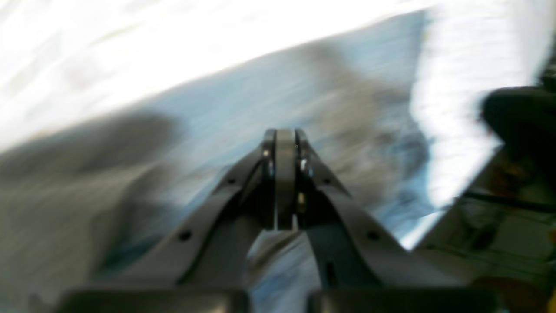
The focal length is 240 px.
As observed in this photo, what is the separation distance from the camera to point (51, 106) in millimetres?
130

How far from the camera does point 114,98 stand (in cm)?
14.2

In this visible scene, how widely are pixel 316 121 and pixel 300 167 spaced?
0.118 metres

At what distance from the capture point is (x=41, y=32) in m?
0.126

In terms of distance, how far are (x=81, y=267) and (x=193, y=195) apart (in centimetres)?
7.6

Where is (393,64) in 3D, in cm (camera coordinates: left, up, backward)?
(-11.7, 9.9, -24.8)

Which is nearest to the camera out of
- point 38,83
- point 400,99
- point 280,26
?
point 38,83

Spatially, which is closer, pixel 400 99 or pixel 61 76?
pixel 61 76

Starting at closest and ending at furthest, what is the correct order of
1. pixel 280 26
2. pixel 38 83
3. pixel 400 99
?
pixel 38 83
pixel 280 26
pixel 400 99

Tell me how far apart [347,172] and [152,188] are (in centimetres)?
16.4

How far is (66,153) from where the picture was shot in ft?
0.439

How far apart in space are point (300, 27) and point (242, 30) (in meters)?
0.052

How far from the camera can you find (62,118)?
5.21 inches

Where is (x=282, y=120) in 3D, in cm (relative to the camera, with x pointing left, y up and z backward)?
(0.0, 3.2, -19.4)

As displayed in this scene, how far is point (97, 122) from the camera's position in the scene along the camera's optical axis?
0.457 feet

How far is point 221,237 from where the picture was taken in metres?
0.071

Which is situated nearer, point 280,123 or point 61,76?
point 61,76

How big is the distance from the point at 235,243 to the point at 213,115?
11.1 cm

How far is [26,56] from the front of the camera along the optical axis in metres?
0.124

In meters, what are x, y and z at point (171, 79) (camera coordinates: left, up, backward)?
(0.073, 0.052, -0.155)

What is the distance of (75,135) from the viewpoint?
135mm

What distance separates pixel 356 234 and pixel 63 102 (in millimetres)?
168

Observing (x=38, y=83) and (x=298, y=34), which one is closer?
(x=38, y=83)
